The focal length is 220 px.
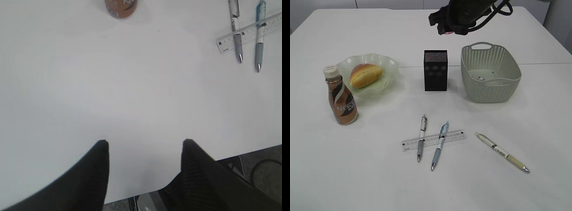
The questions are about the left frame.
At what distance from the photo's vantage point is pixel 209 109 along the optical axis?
402mm

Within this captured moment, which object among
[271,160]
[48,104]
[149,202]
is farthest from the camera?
[271,160]

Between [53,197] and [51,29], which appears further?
[51,29]

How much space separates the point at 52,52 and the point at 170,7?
0.753ft

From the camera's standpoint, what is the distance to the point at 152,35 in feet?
1.313

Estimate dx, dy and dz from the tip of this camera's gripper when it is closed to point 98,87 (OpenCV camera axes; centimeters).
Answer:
(-7.7, -5.1, 26.3)

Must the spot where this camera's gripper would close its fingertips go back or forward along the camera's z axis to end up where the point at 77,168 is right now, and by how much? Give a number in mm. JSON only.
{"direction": "back", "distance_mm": 33}

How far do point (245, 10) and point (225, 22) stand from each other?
0.049 m

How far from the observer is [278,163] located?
46.58 inches

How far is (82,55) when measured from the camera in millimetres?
384

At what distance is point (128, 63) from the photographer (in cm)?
39.2

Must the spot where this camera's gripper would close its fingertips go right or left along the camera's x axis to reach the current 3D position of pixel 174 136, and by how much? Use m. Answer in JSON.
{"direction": "right", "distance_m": 0.058}

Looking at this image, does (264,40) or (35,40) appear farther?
(264,40)

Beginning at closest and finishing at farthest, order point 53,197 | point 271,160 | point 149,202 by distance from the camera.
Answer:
1. point 53,197
2. point 149,202
3. point 271,160

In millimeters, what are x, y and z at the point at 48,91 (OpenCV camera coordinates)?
(-159, -12, 374)

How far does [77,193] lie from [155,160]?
1.075ft

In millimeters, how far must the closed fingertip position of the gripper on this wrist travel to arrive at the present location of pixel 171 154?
282

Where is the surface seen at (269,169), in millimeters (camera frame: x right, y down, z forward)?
(691, 382, 1175)

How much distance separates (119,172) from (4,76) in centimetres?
25.3

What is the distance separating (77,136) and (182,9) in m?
0.302

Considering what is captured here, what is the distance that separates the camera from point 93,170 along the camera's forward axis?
0.088m

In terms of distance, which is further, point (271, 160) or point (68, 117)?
point (271, 160)

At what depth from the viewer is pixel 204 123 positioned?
1.311ft

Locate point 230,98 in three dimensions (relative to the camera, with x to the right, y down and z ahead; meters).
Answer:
(0.167, 0.000, 0.408)

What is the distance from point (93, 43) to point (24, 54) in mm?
117

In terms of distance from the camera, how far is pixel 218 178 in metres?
0.080

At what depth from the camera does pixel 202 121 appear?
0.399 meters
